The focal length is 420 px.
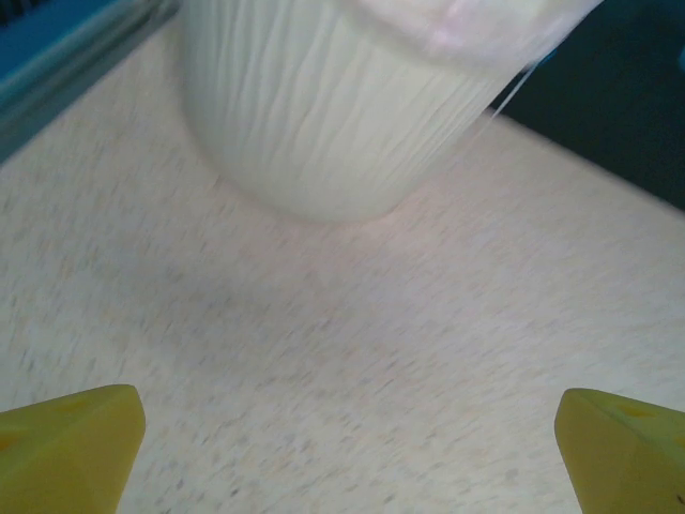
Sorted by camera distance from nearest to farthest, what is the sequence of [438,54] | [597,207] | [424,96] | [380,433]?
[438,54] < [424,96] < [380,433] < [597,207]

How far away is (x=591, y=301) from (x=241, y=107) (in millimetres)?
361

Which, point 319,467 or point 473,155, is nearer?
point 319,467

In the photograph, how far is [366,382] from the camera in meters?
0.278

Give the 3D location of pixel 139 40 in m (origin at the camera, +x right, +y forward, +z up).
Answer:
(-0.183, 0.373, 0.195)

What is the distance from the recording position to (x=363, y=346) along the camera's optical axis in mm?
291

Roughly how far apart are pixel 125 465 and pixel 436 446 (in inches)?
8.99

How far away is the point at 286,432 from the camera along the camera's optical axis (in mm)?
246

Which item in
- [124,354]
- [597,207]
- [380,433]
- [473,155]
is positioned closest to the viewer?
[124,354]

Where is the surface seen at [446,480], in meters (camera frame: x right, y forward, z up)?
(0.067, 0.264, -0.143)

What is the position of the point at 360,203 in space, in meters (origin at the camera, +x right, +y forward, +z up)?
(0.013, 0.308, 0.039)

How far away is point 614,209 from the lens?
49.8 centimetres

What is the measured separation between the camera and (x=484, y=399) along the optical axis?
0.303 meters

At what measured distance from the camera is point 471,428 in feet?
0.944

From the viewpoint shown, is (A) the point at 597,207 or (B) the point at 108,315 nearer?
(B) the point at 108,315

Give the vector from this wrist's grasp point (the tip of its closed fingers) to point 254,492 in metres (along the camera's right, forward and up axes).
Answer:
(-0.049, 0.131, -0.094)

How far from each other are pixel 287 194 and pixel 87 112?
16.7 centimetres

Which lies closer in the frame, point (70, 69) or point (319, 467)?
point (319, 467)

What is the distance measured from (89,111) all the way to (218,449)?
0.262 metres

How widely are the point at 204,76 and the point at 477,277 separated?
26.3 centimetres

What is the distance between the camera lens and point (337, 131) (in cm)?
23.9

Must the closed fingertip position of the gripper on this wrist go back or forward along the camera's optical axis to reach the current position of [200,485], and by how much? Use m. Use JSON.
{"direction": "forward", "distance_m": 0.125}

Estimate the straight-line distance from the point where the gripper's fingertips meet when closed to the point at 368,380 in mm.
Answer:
194

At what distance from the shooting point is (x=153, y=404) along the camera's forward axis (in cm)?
22.9

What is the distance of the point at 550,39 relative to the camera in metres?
0.200

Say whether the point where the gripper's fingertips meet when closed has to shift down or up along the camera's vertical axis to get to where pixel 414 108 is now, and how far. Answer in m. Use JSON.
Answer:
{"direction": "up", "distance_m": 0.113}

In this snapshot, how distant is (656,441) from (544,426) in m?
0.281
